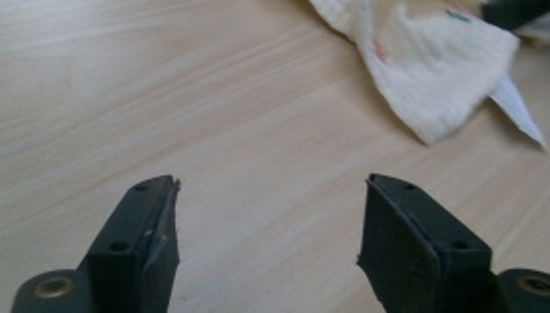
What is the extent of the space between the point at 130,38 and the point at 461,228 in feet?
0.565

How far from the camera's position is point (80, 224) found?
14.3cm

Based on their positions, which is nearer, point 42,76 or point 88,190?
point 88,190

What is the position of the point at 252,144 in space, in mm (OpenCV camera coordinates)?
(-10, -5, 186)

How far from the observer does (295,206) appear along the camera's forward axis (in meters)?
0.174

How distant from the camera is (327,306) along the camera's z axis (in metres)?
0.153

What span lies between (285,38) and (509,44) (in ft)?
0.420

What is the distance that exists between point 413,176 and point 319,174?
0.152ft

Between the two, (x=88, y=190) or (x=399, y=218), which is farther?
(x=88, y=190)

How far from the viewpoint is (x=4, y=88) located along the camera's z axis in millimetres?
165

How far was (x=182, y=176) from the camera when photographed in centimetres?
16.7

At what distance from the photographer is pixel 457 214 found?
197mm

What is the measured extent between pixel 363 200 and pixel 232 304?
7.4 cm

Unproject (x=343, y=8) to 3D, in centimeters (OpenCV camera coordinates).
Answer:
(3.8, -8.4, 25.7)

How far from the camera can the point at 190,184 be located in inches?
6.53

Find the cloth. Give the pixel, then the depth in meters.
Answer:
(415, 52), 0.252 meters

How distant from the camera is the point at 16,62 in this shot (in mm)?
174

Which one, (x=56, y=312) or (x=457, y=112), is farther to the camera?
(x=457, y=112)
